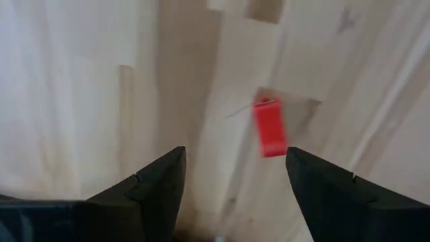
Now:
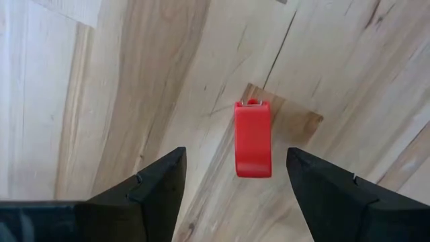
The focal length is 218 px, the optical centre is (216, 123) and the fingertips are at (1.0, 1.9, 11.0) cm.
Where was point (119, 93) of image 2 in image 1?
[161, 110]
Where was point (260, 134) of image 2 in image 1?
[276, 125]
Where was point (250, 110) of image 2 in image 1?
[264, 108]
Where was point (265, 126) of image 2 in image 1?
[279, 118]
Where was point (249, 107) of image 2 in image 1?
[263, 106]
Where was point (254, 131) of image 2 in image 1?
[272, 123]
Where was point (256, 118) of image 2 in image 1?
[269, 113]
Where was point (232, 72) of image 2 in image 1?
[245, 80]
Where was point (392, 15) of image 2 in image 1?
[360, 17]
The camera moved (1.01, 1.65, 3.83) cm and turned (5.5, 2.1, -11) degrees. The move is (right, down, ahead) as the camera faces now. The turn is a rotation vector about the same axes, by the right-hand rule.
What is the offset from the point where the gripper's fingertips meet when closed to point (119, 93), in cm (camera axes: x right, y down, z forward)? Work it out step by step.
In image 1: (161, 110)
Lens distortion: small
With the camera's turn undone = (161, 110) rotated by (-5.5, -2.1, 11) degrees = (154, 120)
Shift in x = 154 − 119 = 35 px
Pixels from centre = 154 − 216 = -62 px
Depth = (focal length × move right − pixels from centre × move ahead) / shift = (218 × 1.01 − (-62) × 3.83) / 35 = (220.18 − (-237.46)) / 35 = 457.64 / 35 = 13.1 cm
Right of the camera = (x − centre x) × depth / focal length = (119 − 216) × 13.1 / 218 = -5.8 cm
Down from the camera = (y − centre y) × depth / focal length = (93 − 123) × 13.1 / 218 = -1.8 cm
From the fingertips = (right, down, depth) − fingertips = (-5.8, -1.8, 13.1) − (1.0, 1.9, 11.0) = (-6.8, -3.7, 2.1) cm
Between the fingers? no
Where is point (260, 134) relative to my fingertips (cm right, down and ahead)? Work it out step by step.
In image 1: (276, 125)
Lens distortion: small
With the camera's turn undone = (276, 125) rotated by (-5.5, -2.1, 11) degrees = (264, 156)
Shift in y = 156 − 134 = 22 px
Pixels from centre = 156 − 123 = 33 px
Depth = (focal length × move down − pixels from centre × move ahead) / shift = (218 × 1.65 − 33 × 3.83) / 22 = (359.7 − 126.39) / 22 = 233.31 / 22 = 10.6 cm
Right of the camera = (x − centre x) × depth / focal length = (260 − 216) × 10.6 / 218 = 2.1 cm
Down from the camera = (y − centre y) × depth / focal length = (134 − 123) × 10.6 / 218 = 0.5 cm
From the fingertips = (right, down, depth) − fingertips = (2.1, 0.5, 10.6) − (1.0, 1.9, 11.0) = (1.1, -1.4, -0.4) cm
Between the fingers? maybe
